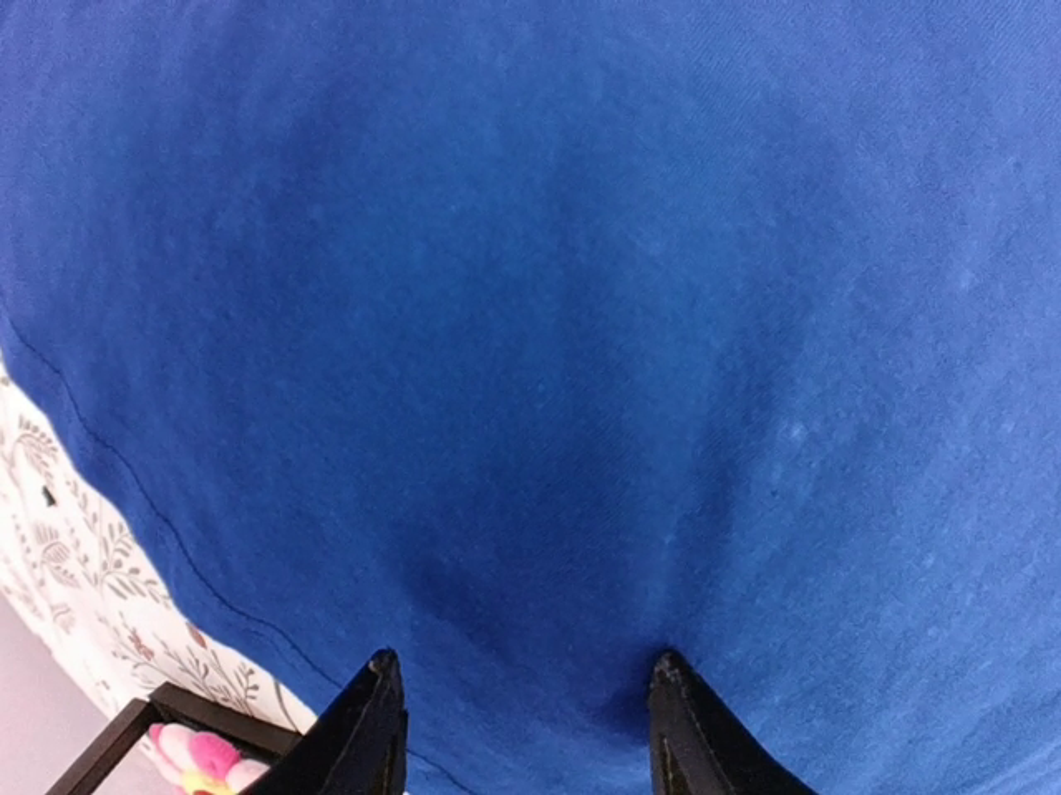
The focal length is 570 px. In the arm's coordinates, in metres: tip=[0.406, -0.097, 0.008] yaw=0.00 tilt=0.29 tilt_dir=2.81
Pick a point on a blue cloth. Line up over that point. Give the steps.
Blue cloth: pixel (528, 346)
Where the gripper would land: (534, 664)
Gap right in the picture ~ -0.003 m
Gap up in the picture ~ 0.060 m
Picture right, in the arm's axes = (cos(yaw), sin(yaw)) = (cos(0.00), sin(0.00)) = (1.000, 0.000)
Picture up, in the arm's axes = (-sin(yaw), cos(yaw)) = (0.000, 1.000)
Move = gap right * picture right + gap up * picture up = -0.003 * (1.000, 0.000) + 0.060 * (0.000, 1.000) = (-0.003, 0.060) m
Goal = tip + move = (0.406, -0.097) + (-0.003, 0.060) = (0.403, -0.037) m
Distance to move = sqrt((-0.003)**2 + 0.060**2) = 0.060 m
Lined up before moving (within 0.02 m)? 0.060 >= 0.02, so no
